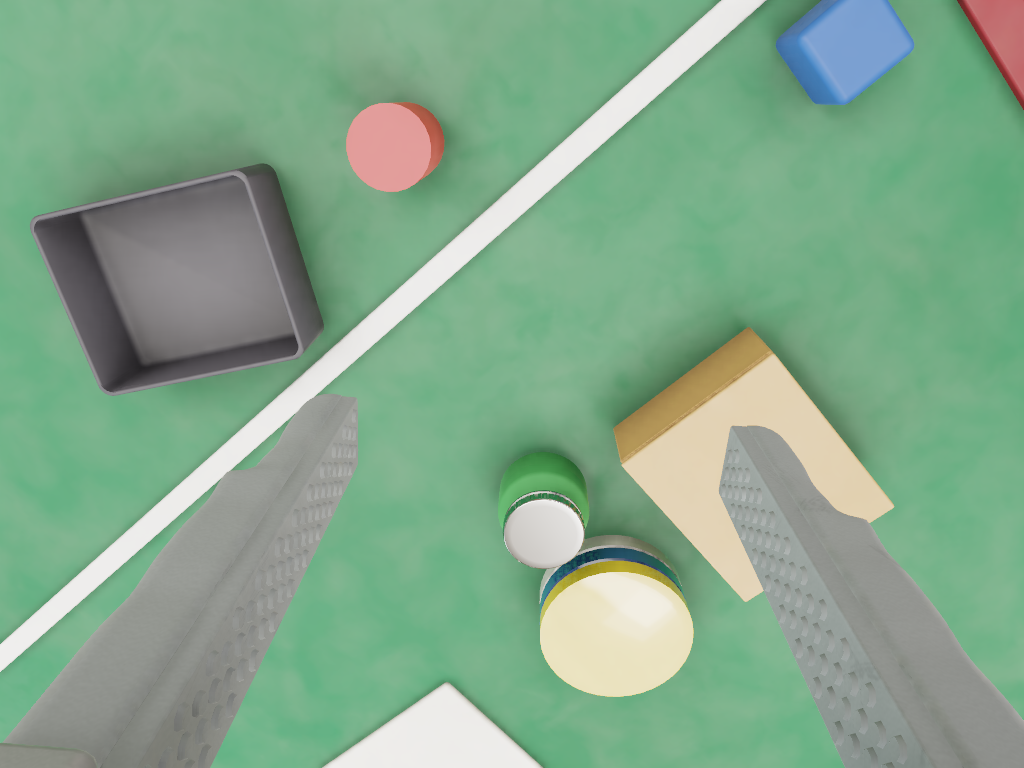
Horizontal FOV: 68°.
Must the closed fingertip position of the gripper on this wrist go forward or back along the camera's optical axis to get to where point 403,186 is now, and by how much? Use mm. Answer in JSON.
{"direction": "forward", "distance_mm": 228}

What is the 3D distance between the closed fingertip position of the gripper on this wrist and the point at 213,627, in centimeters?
8.8

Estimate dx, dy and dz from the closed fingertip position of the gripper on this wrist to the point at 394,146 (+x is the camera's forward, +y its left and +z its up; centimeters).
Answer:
(22.1, 6.7, 13.6)

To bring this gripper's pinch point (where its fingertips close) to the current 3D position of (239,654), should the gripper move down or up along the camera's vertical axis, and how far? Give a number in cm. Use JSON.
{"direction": "down", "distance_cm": 2.2}

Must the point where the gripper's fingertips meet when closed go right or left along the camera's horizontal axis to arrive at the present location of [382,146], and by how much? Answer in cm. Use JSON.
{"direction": "left", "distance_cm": 7.3}

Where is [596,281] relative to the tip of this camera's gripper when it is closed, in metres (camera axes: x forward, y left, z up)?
(0.304, -0.046, 0.078)

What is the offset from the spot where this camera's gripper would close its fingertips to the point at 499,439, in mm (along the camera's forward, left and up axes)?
(345, 15, -24)

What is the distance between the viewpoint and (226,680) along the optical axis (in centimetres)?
9.6

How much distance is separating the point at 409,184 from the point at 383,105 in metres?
0.040

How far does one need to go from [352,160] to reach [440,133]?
0.064m

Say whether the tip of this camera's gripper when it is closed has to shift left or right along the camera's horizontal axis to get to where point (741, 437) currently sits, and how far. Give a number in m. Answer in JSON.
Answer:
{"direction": "right", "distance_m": 0.042}

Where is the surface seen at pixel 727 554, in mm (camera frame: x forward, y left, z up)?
(475, -136, -107)

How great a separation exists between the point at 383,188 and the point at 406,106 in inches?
1.71

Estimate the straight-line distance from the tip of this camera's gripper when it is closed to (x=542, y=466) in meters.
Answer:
0.325

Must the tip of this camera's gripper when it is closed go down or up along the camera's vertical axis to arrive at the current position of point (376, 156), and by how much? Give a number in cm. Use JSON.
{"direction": "up", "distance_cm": 13.1}

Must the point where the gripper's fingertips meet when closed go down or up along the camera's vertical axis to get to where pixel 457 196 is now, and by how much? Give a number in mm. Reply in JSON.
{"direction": "up", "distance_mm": 127}

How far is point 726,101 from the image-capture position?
43.2cm

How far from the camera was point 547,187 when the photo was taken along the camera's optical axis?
0.447 metres

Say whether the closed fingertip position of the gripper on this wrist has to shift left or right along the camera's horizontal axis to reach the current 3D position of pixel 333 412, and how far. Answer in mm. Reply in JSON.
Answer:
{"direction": "left", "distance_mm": 43}

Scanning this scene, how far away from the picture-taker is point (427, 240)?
46.6cm
